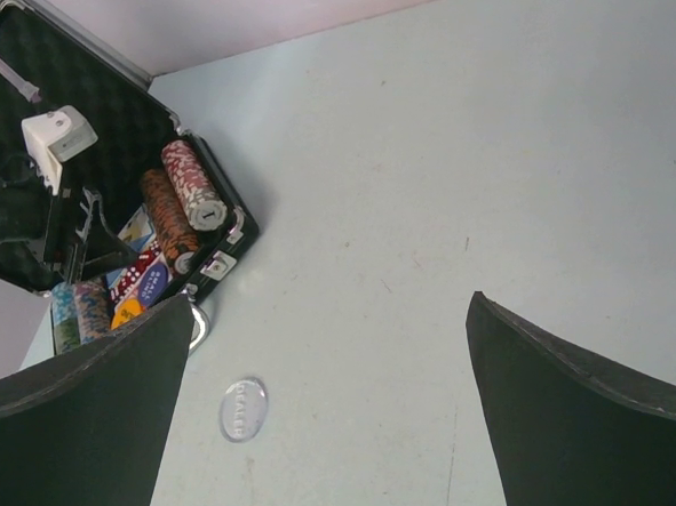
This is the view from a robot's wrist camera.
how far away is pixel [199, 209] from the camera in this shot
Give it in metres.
0.487 m
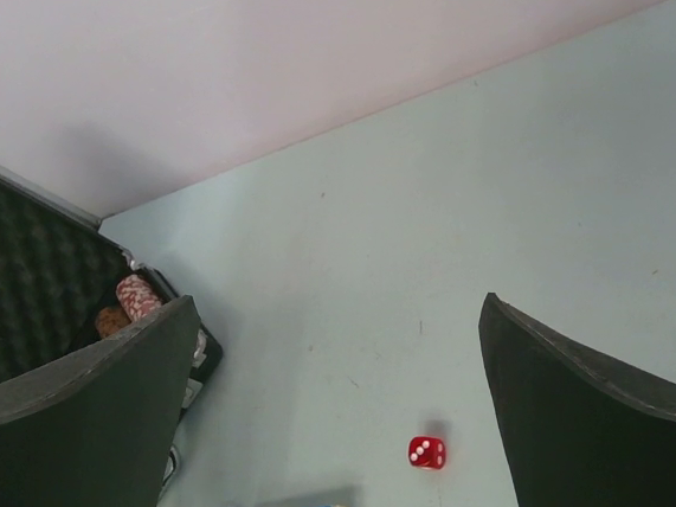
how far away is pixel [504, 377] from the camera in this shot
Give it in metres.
0.128 m
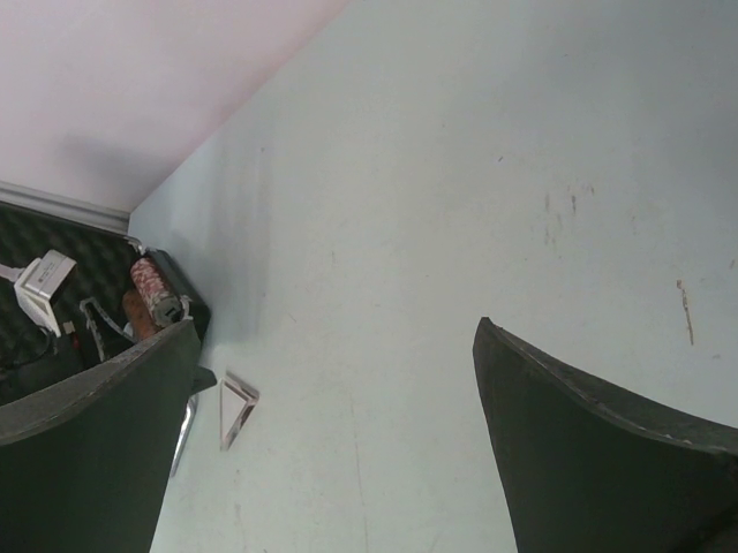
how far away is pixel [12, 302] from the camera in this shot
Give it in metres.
0.624 m
